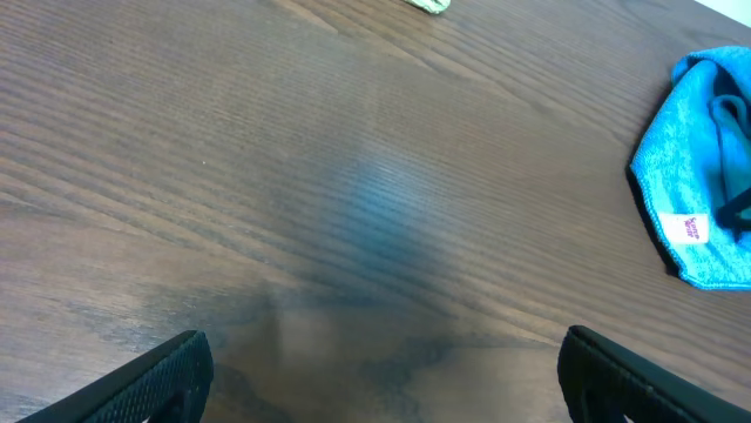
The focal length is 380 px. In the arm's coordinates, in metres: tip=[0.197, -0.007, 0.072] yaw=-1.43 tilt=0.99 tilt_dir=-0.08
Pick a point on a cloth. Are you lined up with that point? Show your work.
Cloth: at (692, 153)
Where the gripper would land if it went straight down: (313, 377)
Error right in the image ≈ 0.272 m
Error up in the image ≈ 0.164 m
Image right, in the arm's axes = (cos(yaw), sin(yaw)) = (cos(-1.43), sin(-1.43)) = (0.140, -0.990)
Image up, in the arm's axes = (-sin(yaw), cos(yaw)) = (0.990, 0.140)
Move = error right × image right + error up × image up = 0.272 × (0.140, -0.990) + 0.164 × (0.990, 0.140) = (0.200, -0.246) m
New position = tip + move = (0.197, -0.007) + (0.200, -0.246) = (0.397, -0.253) m
Length of the move = √(0.200² + (-0.246)²) = 0.317 m
Lined up (within 0.02 m)? 0.317 ≥ 0.02, so no
